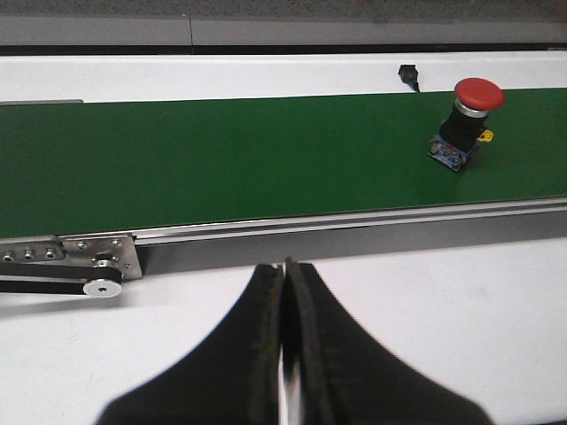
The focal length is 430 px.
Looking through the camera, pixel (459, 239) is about 17 inches away.
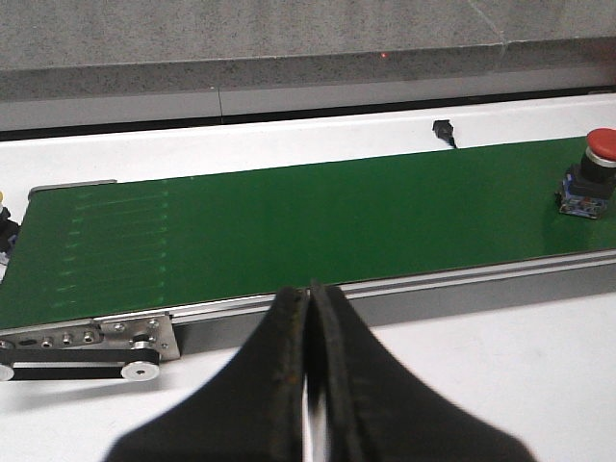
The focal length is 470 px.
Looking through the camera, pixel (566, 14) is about 26 inches away.
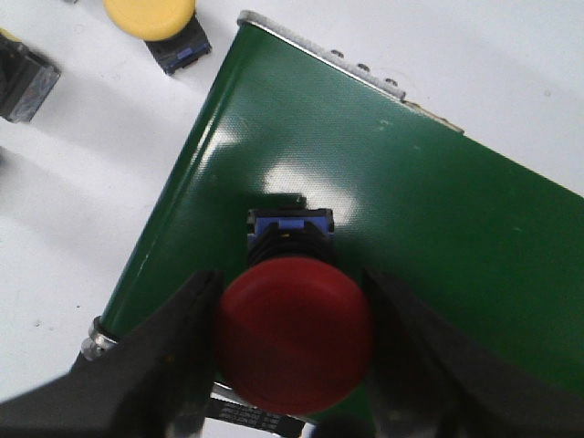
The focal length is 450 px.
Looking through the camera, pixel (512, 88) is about 11 inches away.
